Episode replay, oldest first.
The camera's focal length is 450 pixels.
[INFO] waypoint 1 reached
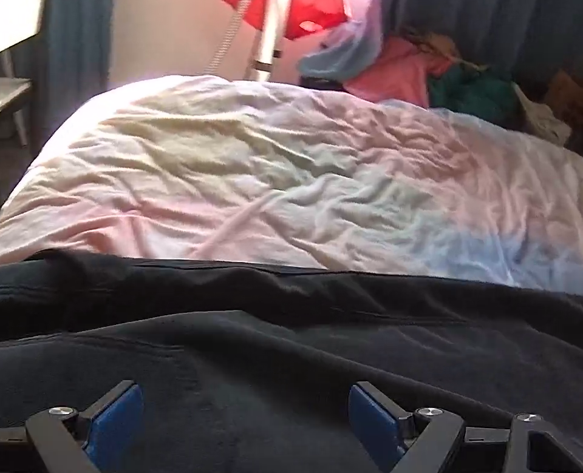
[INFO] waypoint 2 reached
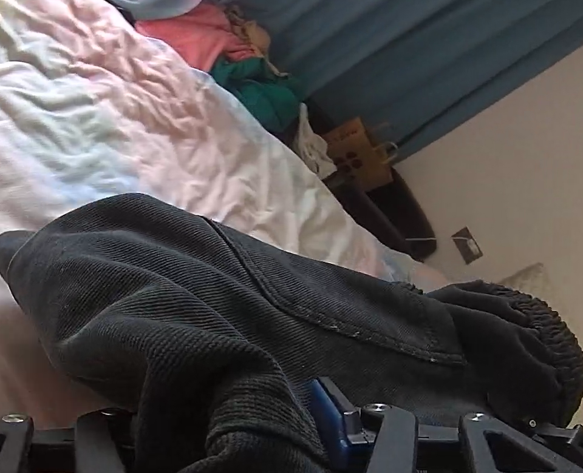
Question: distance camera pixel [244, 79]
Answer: 1408 mm

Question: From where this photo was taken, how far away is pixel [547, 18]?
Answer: 1815 mm

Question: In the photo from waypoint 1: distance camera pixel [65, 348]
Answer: 286 mm

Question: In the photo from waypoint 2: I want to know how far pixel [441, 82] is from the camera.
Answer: 2044 mm

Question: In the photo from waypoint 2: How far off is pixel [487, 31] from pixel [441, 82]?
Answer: 362 mm

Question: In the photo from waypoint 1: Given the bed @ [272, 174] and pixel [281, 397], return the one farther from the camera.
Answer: the bed @ [272, 174]

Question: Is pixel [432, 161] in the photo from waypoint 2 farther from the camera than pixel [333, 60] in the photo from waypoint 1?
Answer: yes

